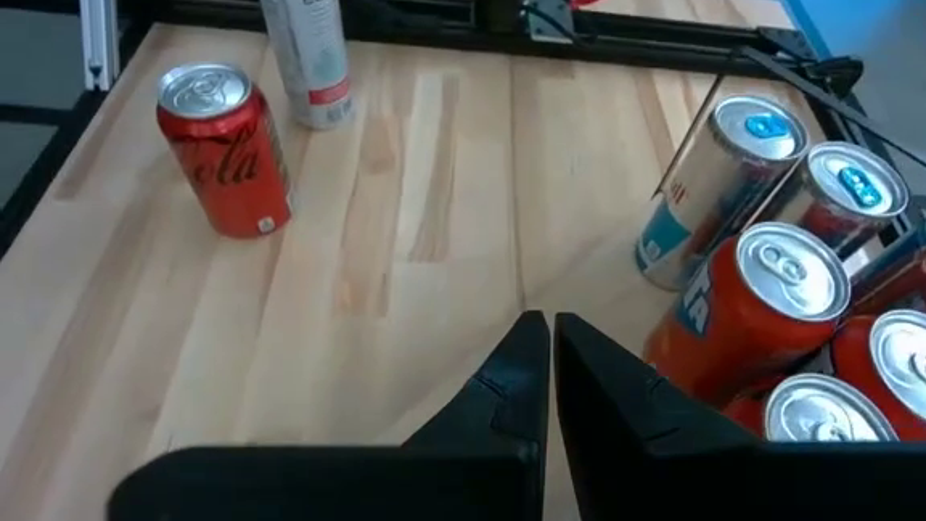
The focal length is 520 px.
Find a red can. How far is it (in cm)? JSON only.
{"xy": [216, 124], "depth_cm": 31.5}
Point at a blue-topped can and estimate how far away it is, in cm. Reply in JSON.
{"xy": [730, 164], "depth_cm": 27.7}
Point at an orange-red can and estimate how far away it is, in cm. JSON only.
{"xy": [894, 352], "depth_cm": 22.3}
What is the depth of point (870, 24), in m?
2.523
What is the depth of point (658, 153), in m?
0.522
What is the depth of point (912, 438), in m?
0.213
